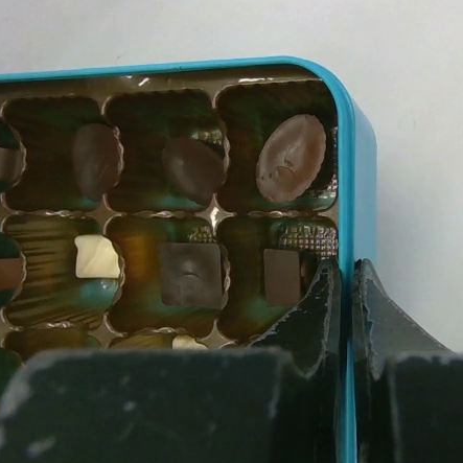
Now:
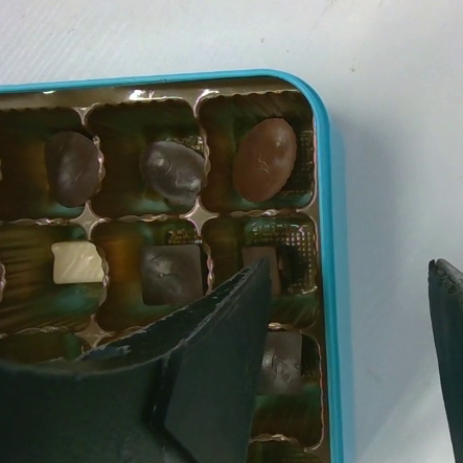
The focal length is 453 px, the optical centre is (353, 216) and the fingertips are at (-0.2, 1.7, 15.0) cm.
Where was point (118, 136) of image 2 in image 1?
[139, 127]
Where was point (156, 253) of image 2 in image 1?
[175, 251]
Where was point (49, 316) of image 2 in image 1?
[65, 306]
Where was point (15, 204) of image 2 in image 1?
[37, 194]
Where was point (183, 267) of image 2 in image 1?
[203, 266]
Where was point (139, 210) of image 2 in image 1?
[156, 206]
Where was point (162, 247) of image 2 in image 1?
[183, 244]
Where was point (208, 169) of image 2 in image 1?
[227, 166]
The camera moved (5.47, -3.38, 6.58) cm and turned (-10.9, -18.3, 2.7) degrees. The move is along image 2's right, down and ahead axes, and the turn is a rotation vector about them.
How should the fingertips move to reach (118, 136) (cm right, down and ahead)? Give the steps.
Match in image 1: (139, 127)
Lens distortion: small
Corrected for the turn = (139, 127) rotated by (10.9, 18.3, -2.7) degrees = (286, 52)
Shift in x = 286 - 118 = 168 px
Pixels from centre = 286 - 353 = -67 px
Depth = (focal length * move right - pixels from centre * move ahead) / shift = (453 * 5.47 - (-67) * 6.58) / 168 = (2477.91 - (-440.86)) / 168 = 2918.77 / 168 = 17.4 cm
Right of the camera = (x - centre x) * depth / focal length = (118 - 353) * 17.4 / 453 = -9.0 cm
Down from the camera = (y - centre y) * depth / focal length = (136 - 216) * 17.4 / 453 = -3.1 cm
Offset = (right, down, depth) - fingertips = (-9.0, -3.1, 17.4) - (-0.2, 1.7, 15.0) = (-8.8, -4.8, 2.4) cm
Would the fingertips close on that exact spot? no
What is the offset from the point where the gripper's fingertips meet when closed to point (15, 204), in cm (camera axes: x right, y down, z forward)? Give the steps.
Match in image 1: (37, 194)
Lens distortion: small
Corrected for the turn = (37, 194) rotated by (10.9, 18.3, -2.7) degrees = (211, 125)
Shift in x = 211 - 15 = 196 px
Pixels from centre = 211 - 353 = -142 px
Depth = (focal length * move right - pixels from centre * move ahead) / shift = (453 * 5.47 - (-142) * 6.58) / 196 = (2477.91 - (-934.36)) / 196 = 3412.27 / 196 = 17.4 cm
Right of the camera = (x - centre x) * depth / focal length = (15 - 353) * 17.4 / 453 = -13.0 cm
Down from the camera = (y - centre y) * depth / focal length = (204 - 216) * 17.4 / 453 = -0.5 cm
Offset = (right, down, depth) - fingertips = (-13.0, -0.5, 17.4) - (-0.2, 1.7, 15.0) = (-12.8, -2.2, 2.4) cm
Would the fingertips close on that exact spot? no
